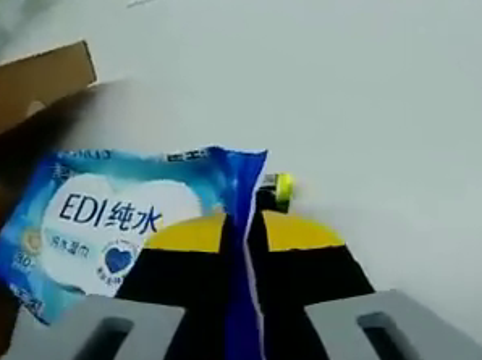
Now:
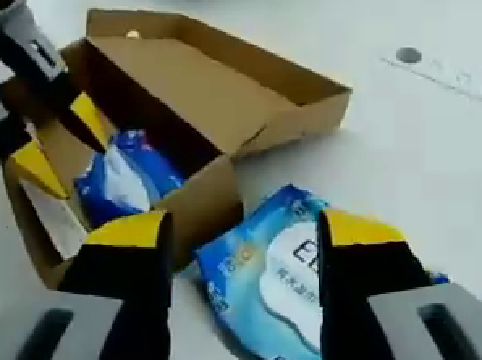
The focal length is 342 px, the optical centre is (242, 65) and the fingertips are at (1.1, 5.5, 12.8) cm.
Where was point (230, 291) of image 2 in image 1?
[35, 286]
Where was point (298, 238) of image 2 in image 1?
[63, 198]
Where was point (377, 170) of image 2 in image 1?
[144, 96]
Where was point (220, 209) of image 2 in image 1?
out of view
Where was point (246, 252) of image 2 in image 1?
[34, 240]
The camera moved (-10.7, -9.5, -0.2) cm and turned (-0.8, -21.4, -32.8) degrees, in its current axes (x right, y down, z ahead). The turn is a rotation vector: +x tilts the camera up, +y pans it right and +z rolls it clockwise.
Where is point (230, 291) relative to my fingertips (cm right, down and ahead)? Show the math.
Same point in image 1: (35, 286)
Lens distortion: too large to triangulate
Depth ~ 19.0 cm
Right of the camera ~ -0.8 cm
Down from the camera ~ 15.0 cm
From the fingertips = (right, down, depth) - fingertips = (-0.8, 15.0, 19.0) - (1.1, 5.5, 12.8) = (-1.9, 9.5, 6.2) cm
Would closing now pinch that exact spot? no
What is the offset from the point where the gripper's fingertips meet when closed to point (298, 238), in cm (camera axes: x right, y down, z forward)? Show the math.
Same point in image 1: (63, 198)
Lens distortion: too large to triangulate
Depth ~ 21.6 cm
Right of the camera ~ 3.9 cm
Down from the camera ~ 12.2 cm
From the fingertips = (right, down, depth) - fingertips = (3.9, 12.2, 21.6) - (1.1, 5.5, 12.8) = (2.8, 6.7, 8.8) cm
Would closing now pinch that exact spot? no
